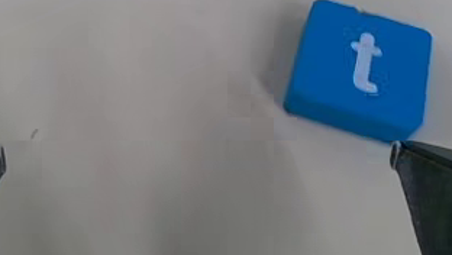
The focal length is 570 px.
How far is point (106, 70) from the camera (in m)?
0.15
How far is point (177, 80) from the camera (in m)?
0.15
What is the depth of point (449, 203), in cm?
8.4
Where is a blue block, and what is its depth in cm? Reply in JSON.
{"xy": [360, 77], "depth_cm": 13.5}
